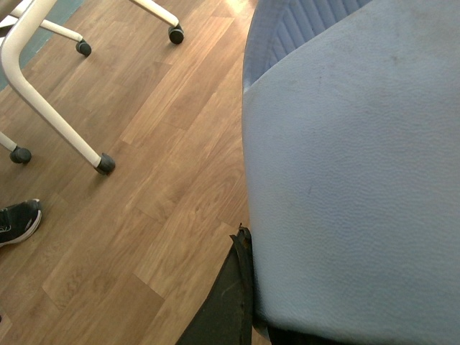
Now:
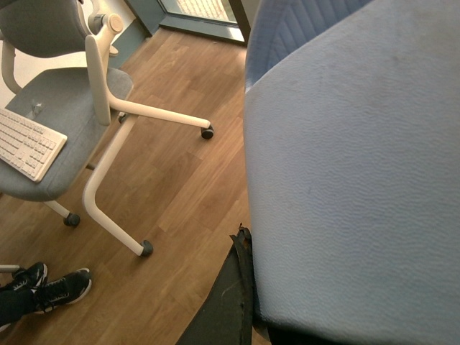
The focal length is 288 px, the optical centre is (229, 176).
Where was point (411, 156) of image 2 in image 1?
moved
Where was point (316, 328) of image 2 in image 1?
on the gripper
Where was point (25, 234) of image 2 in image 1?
hidden
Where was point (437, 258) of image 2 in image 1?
on the gripper
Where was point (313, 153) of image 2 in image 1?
moved
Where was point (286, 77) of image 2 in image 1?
on the gripper
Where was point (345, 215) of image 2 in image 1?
moved
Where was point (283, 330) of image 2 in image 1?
on the gripper
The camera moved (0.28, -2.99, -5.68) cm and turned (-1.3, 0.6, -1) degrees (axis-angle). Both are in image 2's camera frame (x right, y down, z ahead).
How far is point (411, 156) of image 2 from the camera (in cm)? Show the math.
Match in image 1: it moved, so can't triangulate
Depth ~ 6.7 cm
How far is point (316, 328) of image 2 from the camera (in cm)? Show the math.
Match in image 1: it moves with the camera, so can't triangulate
Depth ~ 6.1 cm
